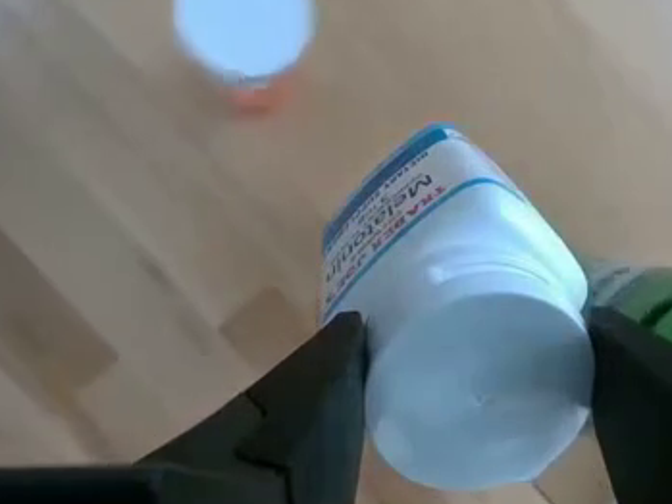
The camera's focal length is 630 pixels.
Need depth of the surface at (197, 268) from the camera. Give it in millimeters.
~328 millimeters
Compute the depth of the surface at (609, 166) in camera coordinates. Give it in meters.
~0.192 meters
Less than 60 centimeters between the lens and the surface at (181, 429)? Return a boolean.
True
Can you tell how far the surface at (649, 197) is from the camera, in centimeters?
~19.5 centimeters
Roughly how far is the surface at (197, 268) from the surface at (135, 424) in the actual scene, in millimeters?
~83 millimeters
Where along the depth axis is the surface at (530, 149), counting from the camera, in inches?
~7.5 inches
